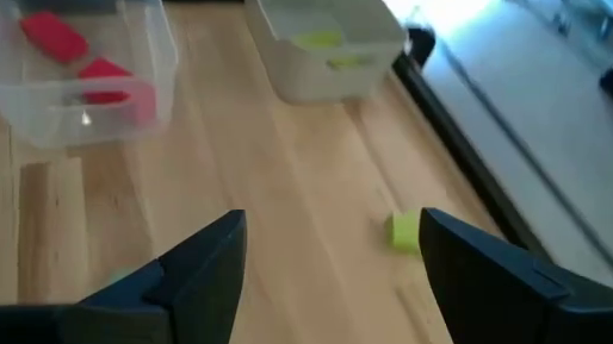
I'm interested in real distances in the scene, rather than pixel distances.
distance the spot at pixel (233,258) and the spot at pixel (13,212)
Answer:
around 28.0cm
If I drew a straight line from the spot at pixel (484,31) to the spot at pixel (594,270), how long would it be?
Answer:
around 153.0cm
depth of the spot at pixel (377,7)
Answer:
around 44.4cm
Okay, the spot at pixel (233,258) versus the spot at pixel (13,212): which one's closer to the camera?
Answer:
the spot at pixel (233,258)
